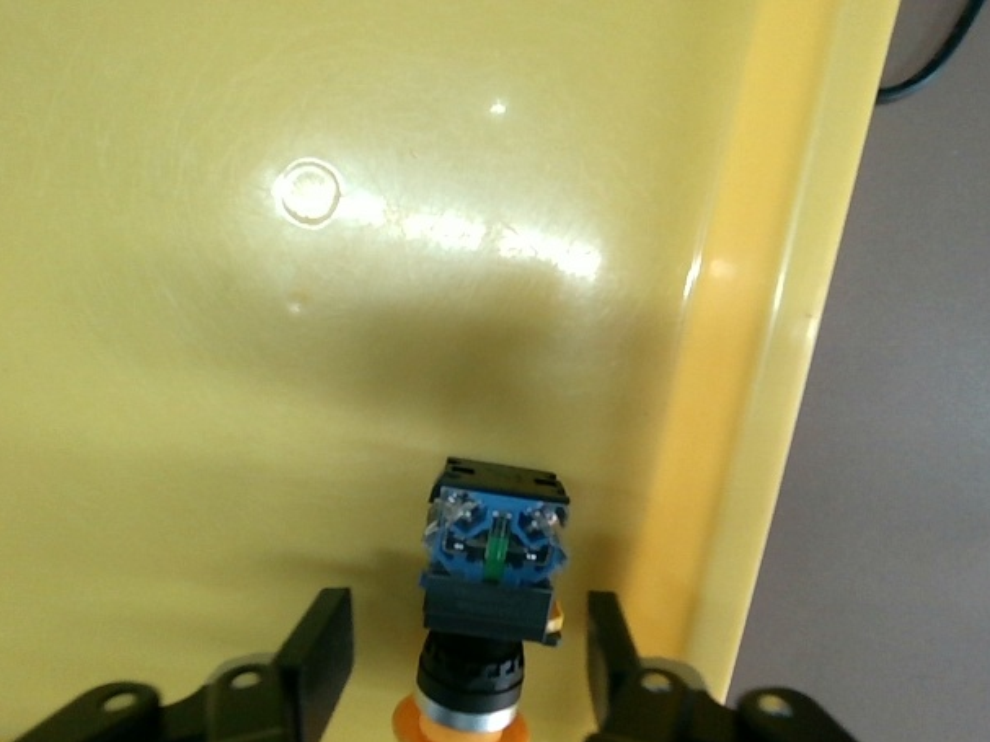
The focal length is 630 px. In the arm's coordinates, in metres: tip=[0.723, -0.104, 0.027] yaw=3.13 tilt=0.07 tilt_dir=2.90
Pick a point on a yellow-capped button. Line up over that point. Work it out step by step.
Yellow-capped button: at (491, 571)
Going straight down, the gripper lands at: (473, 623)
Offset right in the image ≈ 0.006 m
Offset up in the image ≈ 0.015 m
Image right, in the arm's axes = (cos(yaw), sin(yaw)) = (cos(3.13), sin(3.13)) = (-1.000, 0.012)
Image up, in the arm's axes = (-sin(yaw), cos(yaw)) = (-0.012, -1.000)
Move = offset right × image right + offset up × image up = 0.006 × (-1.000, 0.012) + 0.015 × (-0.012, -1.000) = (-0.006, -0.015) m
Goal = tip + move = (0.723, -0.104) + (-0.006, -0.015) = (0.717, -0.119) m
Distance to move = √((-0.006)² + (-0.015)²) = 0.016 m
Already lined up (within 0.02 m)? 0.016 < 0.02, so yes
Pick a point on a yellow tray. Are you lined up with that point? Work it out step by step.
Yellow tray: at (317, 328)
Going straight down, the gripper lands at: (473, 623)
Offset right in the image ≈ -0.041 m
Offset up in the image ≈ 0.077 m
Image right, in the arm's axes = (cos(yaw), sin(yaw)) = (cos(3.13), sin(3.13)) = (-1.000, 0.012)
Image up, in the arm's axes = (-sin(yaw), cos(yaw)) = (-0.012, -1.000)
Move = offset right × image right + offset up × image up = -0.041 × (-1.000, 0.012) + 0.077 × (-0.012, -1.000) = (0.040, -0.077) m
Goal = tip + move = (0.723, -0.104) + (0.040, -0.077) = (0.763, -0.181) m
Distance to move = √(0.040² + (-0.077)²) = 0.087 m
Lined up (within 0.02 m)? 0.087 ≥ 0.02, so no
